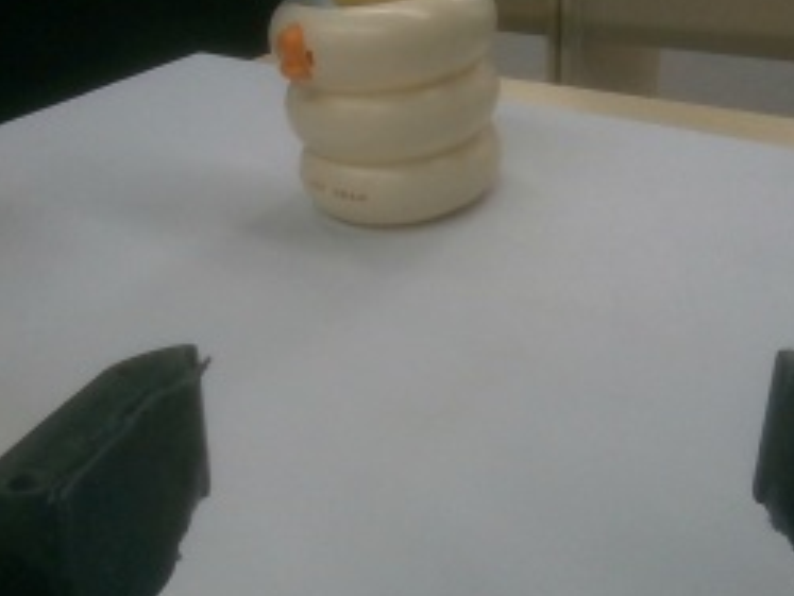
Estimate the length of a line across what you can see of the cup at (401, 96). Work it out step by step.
Real size ≈ 9.7 cm
Edge pixels: (284, 102), (494, 92)
Size in the image = √((494 - 284)² + (102 - 92)²) = 210 px
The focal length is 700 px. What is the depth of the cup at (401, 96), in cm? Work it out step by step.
Distance from the camera = focal length × real size / size in the image = 700 × 9.7 / 210 = 32.3 cm
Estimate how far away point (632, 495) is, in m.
0.200
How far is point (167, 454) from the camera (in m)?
0.082
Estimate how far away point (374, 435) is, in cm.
22.9
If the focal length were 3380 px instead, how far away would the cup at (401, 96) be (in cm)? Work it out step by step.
Distance from the camera = focal length × real size / size in the image = 3380 × 9.7 / 210 = 156.1 cm
